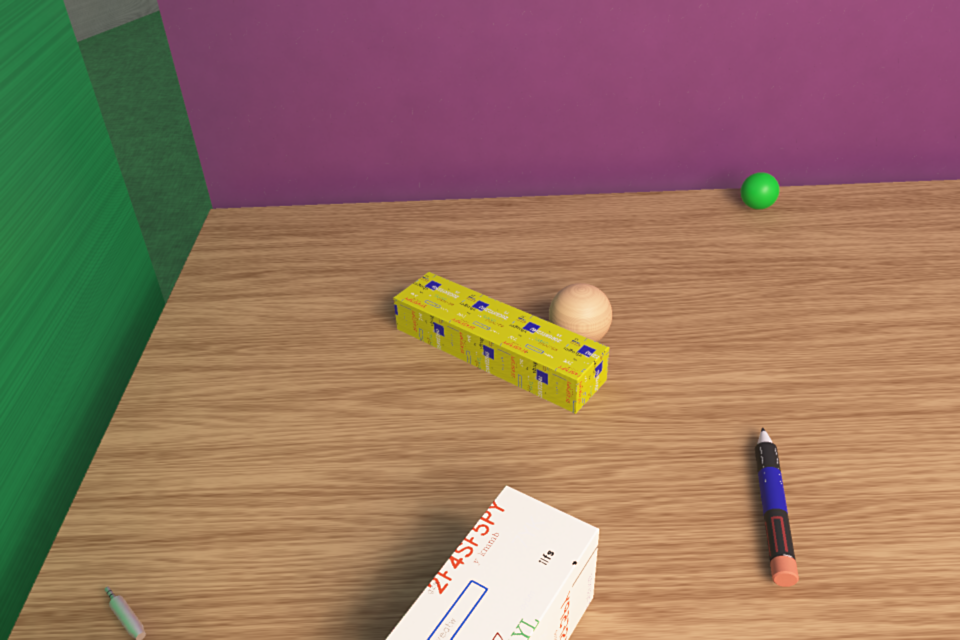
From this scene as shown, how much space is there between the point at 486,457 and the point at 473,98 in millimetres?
446

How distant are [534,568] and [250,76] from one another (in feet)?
2.111

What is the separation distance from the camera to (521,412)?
65.7cm

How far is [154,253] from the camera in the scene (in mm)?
2328

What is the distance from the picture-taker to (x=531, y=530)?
1.571 feet

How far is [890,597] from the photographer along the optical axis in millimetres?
516

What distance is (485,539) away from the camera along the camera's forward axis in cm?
47.5

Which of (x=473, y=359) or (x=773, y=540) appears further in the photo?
(x=473, y=359)

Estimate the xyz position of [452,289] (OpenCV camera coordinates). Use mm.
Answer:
(-25, -27, 729)

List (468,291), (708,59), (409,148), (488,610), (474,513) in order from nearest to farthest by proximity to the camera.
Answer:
(488,610), (474,513), (468,291), (708,59), (409,148)

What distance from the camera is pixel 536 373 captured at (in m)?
0.656

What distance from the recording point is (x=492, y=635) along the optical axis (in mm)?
427

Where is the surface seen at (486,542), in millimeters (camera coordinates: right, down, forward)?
(4, 129, 473)

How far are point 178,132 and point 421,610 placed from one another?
9.405 feet

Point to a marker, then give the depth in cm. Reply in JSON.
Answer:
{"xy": [775, 513], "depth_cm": 55.1}

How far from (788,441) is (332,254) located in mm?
478

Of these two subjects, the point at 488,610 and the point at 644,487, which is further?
the point at 644,487

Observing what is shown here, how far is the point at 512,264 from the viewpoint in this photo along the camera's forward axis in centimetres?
82.4
